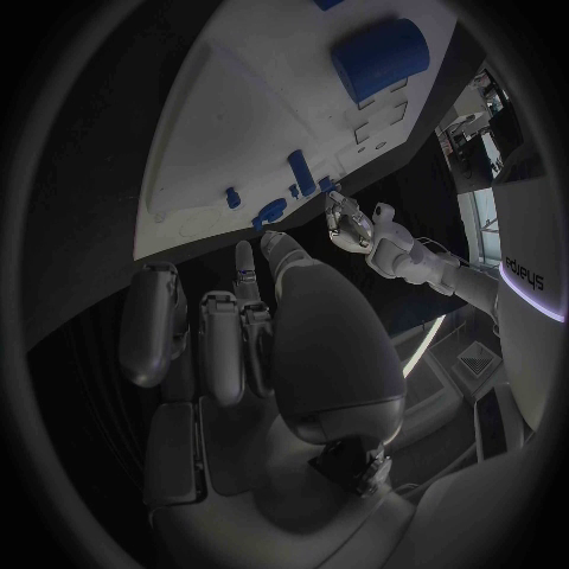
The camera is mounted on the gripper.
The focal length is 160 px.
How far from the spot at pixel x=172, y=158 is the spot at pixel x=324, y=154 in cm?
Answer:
19.4 cm
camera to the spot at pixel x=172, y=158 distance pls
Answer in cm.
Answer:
7.2 cm
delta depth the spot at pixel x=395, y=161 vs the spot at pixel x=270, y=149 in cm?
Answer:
27.2 cm
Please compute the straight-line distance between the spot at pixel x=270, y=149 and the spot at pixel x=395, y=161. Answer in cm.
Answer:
53.2 cm
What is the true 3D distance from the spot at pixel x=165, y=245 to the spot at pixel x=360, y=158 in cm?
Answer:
35.5 cm
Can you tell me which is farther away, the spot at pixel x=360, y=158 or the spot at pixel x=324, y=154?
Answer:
The spot at pixel x=360, y=158
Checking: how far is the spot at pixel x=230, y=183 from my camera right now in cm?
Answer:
13.2 cm
